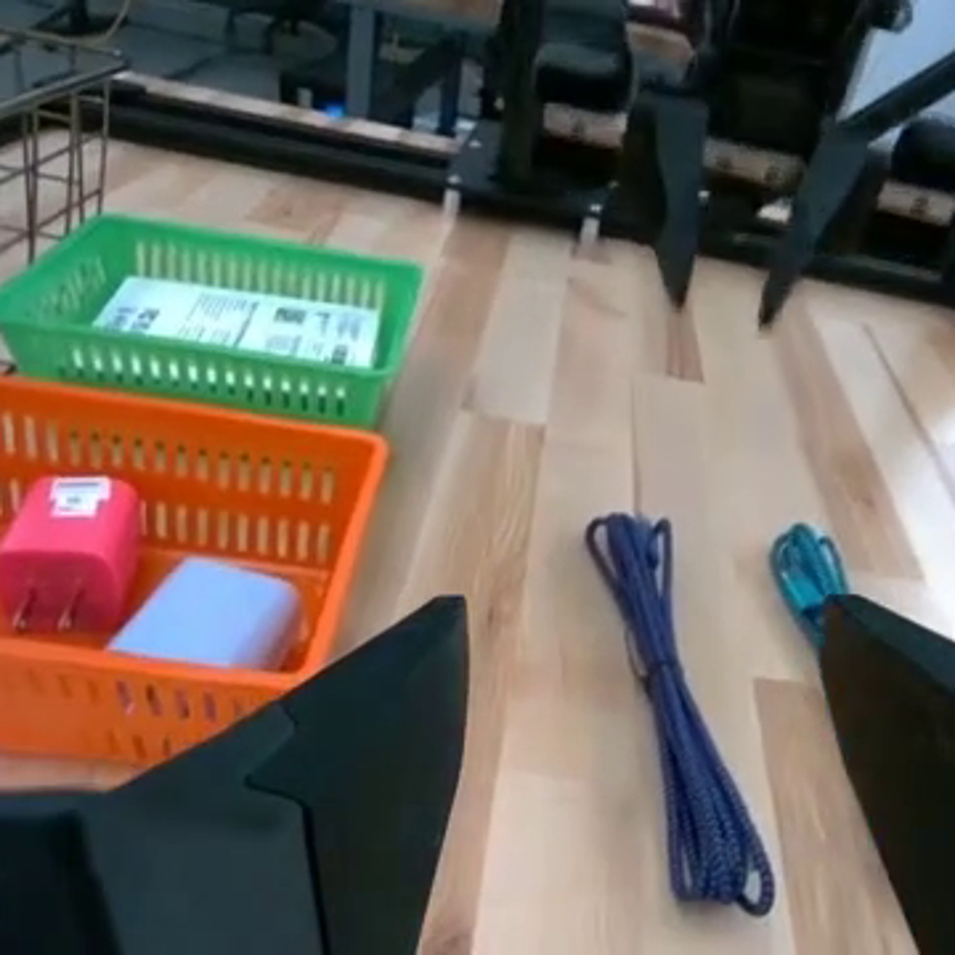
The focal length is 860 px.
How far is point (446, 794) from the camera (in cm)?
9.4
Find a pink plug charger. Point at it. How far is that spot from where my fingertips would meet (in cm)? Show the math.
Where the fingertips would meet: at (655, 637), depth ~ 11.0 cm
Pink plug charger: at (67, 555), depth ~ 25.2 cm
Forward = object depth - fingertip depth = 25.2 - 11.0 = 14.2 cm
Right of the fingertips ~ -16.0 cm
Down from the fingertips ~ 0.1 cm
Straight-line distance = sqrt(forward**2 + right**2 + down**2) = sqrt(14.2**2 + (-16.0)**2 + 0.1**2) = 21.4 cm
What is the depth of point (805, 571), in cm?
35.2
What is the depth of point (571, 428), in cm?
43.1
